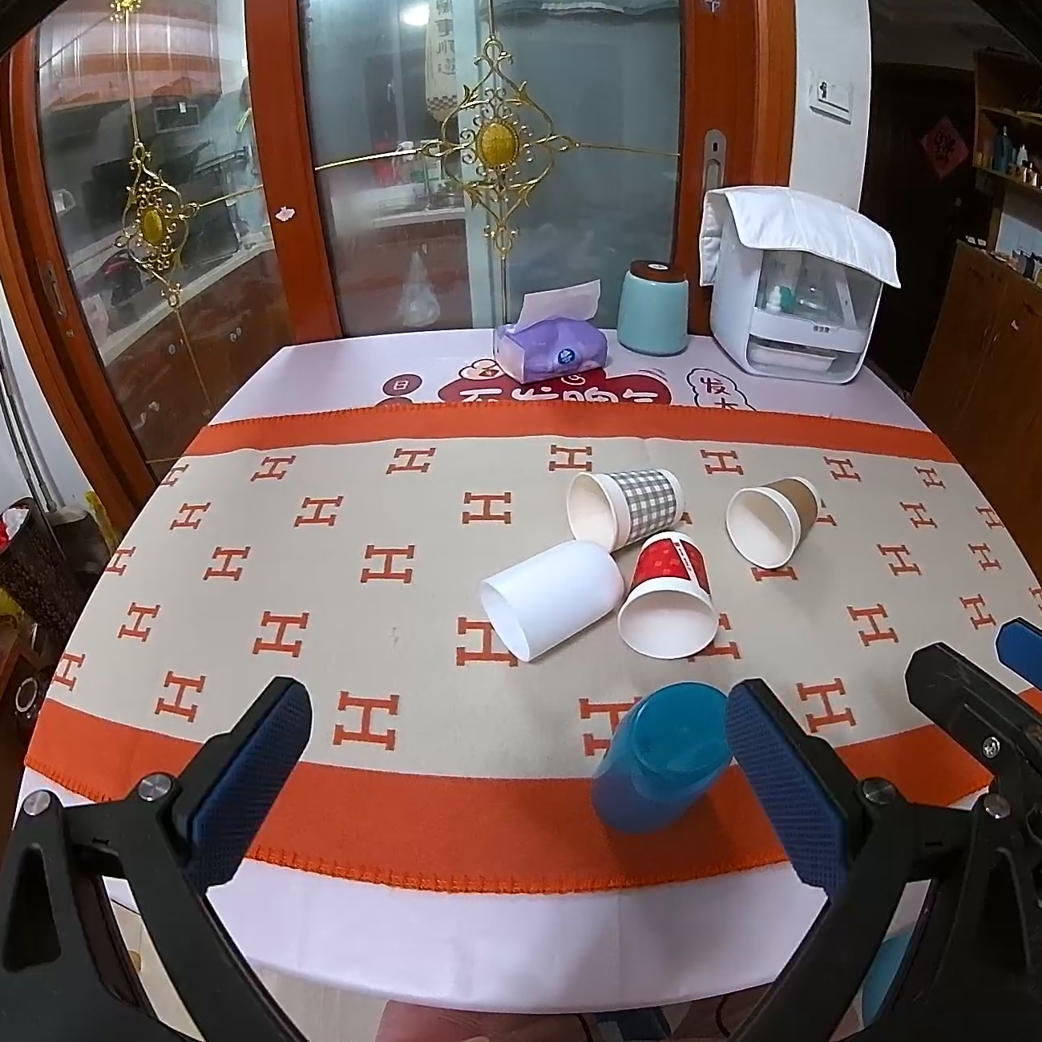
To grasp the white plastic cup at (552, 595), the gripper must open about 2.4 inches.
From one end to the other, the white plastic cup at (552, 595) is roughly 4.0 inches.
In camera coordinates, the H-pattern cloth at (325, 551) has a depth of 17.1 inches.
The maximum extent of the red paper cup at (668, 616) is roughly 3.5 inches.
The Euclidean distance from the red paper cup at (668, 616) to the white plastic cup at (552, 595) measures 3.4 inches.
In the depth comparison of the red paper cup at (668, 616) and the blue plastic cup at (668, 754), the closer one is the blue plastic cup.
